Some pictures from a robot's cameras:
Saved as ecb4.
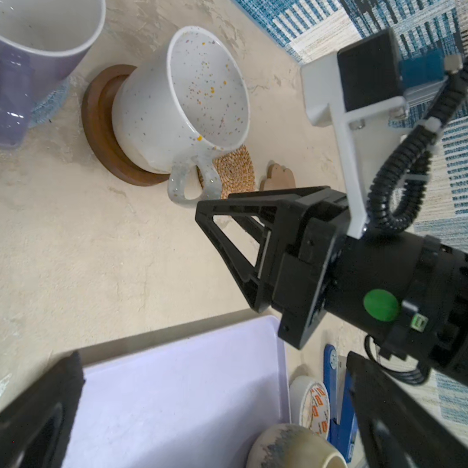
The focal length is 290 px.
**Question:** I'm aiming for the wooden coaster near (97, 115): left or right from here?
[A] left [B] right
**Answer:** A

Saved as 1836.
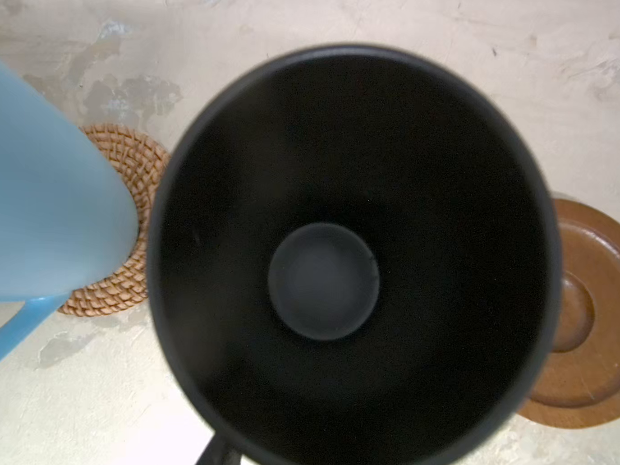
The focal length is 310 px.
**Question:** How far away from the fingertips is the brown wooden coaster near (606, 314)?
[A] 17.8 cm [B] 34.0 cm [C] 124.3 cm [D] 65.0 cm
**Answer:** A

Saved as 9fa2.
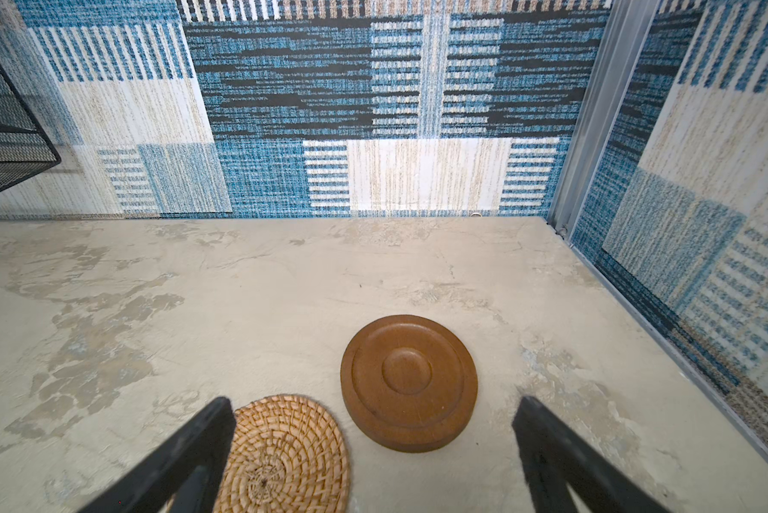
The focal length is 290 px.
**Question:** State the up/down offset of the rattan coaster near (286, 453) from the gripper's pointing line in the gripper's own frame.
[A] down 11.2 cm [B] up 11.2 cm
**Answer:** A

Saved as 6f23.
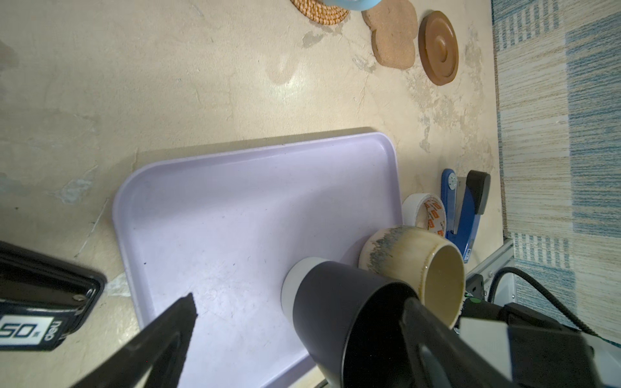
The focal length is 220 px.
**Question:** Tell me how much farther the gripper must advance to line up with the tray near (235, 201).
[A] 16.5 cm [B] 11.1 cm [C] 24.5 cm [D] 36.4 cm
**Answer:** B

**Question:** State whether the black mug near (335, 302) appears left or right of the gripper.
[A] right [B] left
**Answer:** A

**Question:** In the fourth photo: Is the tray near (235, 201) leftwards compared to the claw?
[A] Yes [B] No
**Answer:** A

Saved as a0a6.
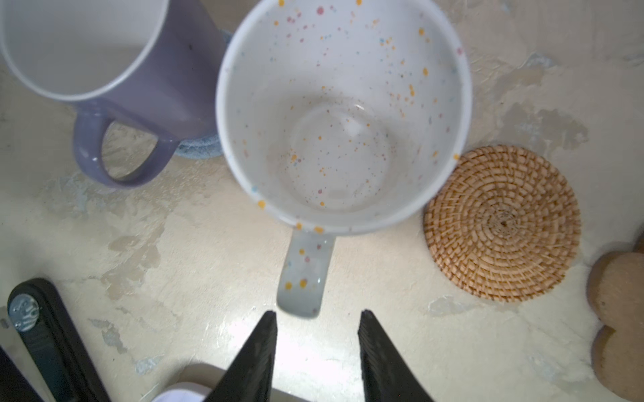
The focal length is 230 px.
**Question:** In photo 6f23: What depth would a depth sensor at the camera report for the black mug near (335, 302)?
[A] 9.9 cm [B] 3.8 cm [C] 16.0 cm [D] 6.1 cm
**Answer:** C

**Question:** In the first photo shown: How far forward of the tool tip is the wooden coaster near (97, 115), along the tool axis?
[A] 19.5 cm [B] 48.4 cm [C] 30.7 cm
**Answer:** A

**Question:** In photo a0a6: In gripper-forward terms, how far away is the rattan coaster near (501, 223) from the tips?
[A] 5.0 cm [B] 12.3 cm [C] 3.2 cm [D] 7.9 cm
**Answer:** D

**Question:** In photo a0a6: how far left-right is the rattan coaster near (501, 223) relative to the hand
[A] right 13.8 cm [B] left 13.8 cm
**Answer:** A

